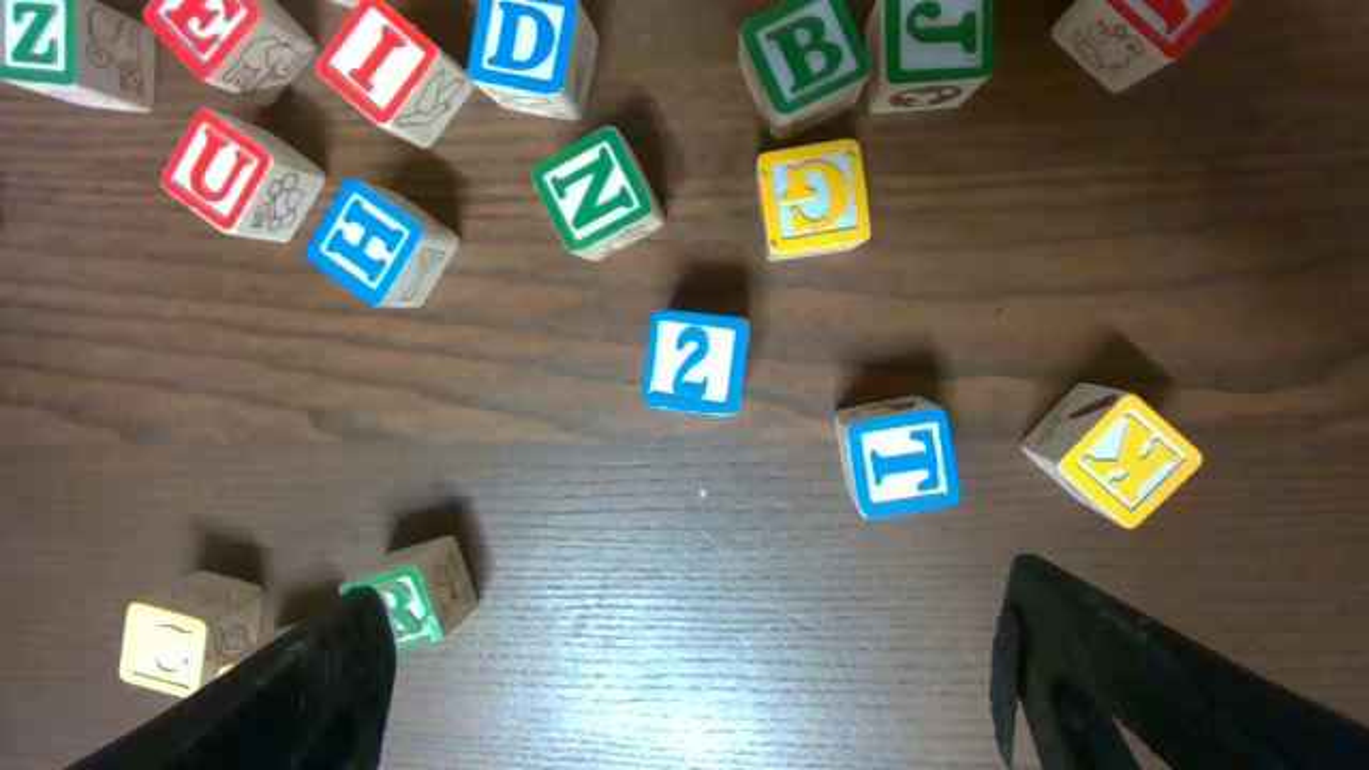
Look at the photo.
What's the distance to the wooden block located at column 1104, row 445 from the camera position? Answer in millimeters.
About 202 mm.
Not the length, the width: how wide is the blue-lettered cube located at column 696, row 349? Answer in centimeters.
About 2.9 cm.
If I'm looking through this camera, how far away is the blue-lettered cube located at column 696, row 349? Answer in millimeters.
About 211 mm.
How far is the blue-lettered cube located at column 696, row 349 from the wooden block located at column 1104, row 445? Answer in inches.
About 4.9 in.
